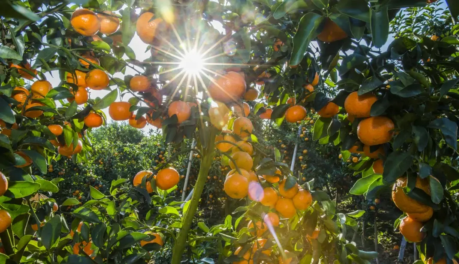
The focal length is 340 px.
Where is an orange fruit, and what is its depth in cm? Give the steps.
Position in the image: (227, 87)
Endpoints: (209, 94), (245, 81)
Apparent size = sqrt((245 - 209)^2 + (94 - 81)^2) = 38 px
True size: about 7.0 cm
Depth = focal length * true size / apparent size = 340 * 7.0 / 38 = 62.6 cm
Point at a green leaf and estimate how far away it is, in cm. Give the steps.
Position in the image: (305, 35)
Endpoints: (292, 65), (315, 13)
Apparent size = sqrt((315 - 292)^2 + (65 - 13)^2) = 57 px
True size: about 7.7 cm
Depth = focal length * true size / apparent size = 340 * 7.7 / 57 = 45.9 cm
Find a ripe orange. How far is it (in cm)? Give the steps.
Position in the image: (375, 130)
Endpoints: (357, 133), (394, 126)
Apparent size = sqrt((394 - 357)^2 + (133 - 126)^2) = 38 px
True size: about 6.0 cm
Depth = focal length * true size / apparent size = 340 * 6.0 / 38 = 53.7 cm
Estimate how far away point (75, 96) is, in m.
0.739
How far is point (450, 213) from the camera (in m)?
0.542
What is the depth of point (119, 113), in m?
0.735
